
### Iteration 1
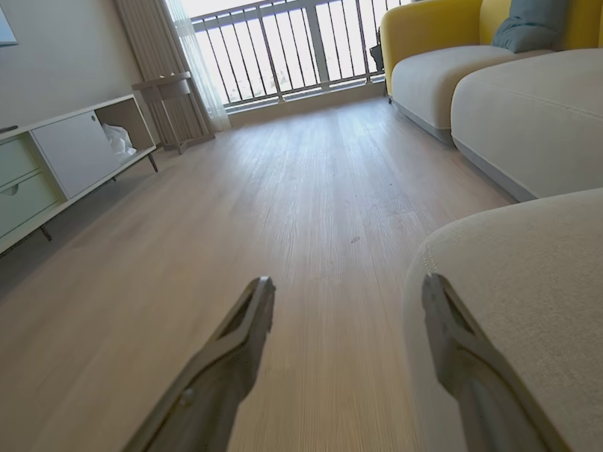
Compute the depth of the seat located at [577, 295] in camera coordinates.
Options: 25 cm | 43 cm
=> 25 cm
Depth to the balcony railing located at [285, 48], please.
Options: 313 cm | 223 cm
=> 313 cm
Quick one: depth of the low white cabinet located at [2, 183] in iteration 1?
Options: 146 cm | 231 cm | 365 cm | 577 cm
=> 146 cm

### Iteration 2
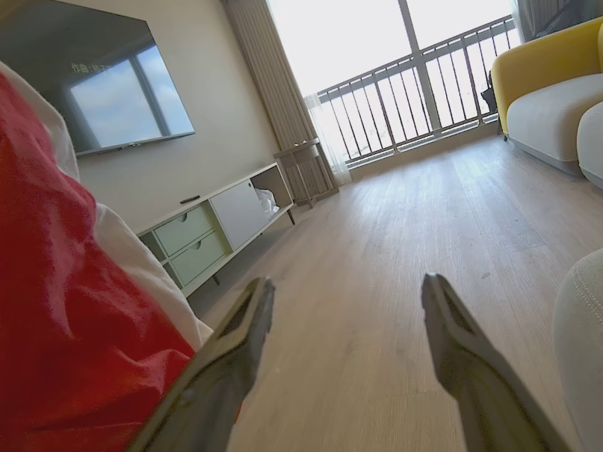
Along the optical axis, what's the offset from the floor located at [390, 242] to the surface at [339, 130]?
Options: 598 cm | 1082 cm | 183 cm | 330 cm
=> 183 cm
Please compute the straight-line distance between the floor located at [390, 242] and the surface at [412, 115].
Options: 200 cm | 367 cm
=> 200 cm
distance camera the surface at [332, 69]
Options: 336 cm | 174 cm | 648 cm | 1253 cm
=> 336 cm

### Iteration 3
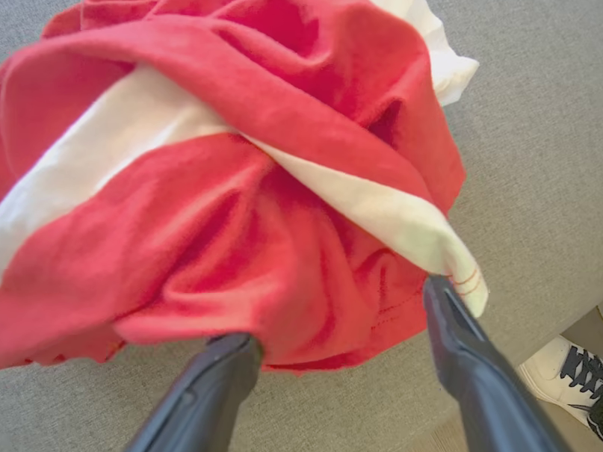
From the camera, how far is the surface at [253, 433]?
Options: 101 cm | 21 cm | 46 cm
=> 21 cm

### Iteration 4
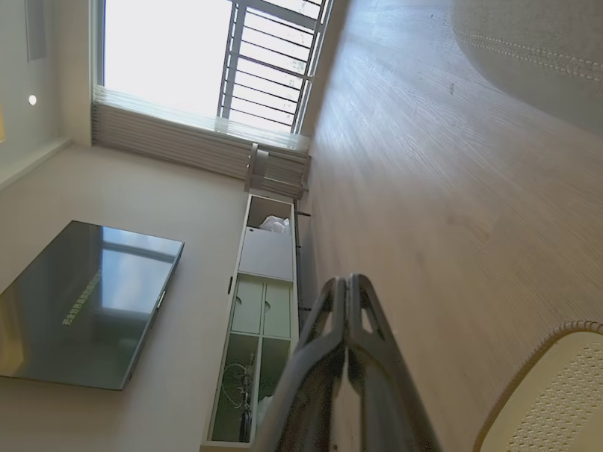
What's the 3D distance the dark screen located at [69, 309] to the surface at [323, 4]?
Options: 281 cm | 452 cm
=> 281 cm
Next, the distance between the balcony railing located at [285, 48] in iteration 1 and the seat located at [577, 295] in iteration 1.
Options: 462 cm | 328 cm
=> 328 cm
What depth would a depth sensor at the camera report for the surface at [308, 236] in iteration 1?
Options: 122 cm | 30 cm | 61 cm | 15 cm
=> 122 cm
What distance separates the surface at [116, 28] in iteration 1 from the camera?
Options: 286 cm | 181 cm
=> 286 cm
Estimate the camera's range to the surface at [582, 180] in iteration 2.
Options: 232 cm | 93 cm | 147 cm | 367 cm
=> 147 cm
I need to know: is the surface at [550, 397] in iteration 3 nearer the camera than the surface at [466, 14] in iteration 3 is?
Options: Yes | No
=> No
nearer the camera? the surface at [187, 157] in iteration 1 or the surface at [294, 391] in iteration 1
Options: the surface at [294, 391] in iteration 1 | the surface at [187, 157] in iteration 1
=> the surface at [294, 391] in iteration 1
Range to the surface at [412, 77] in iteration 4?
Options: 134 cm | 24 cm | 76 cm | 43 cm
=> 134 cm
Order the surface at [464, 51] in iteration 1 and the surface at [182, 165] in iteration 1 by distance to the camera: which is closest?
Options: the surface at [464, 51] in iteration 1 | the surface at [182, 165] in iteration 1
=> the surface at [464, 51] in iteration 1
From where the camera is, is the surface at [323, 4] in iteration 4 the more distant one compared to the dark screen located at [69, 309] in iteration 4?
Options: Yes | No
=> Yes
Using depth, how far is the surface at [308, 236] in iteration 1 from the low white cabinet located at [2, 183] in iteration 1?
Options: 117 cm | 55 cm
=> 117 cm
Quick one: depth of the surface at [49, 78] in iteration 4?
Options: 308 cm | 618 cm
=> 308 cm
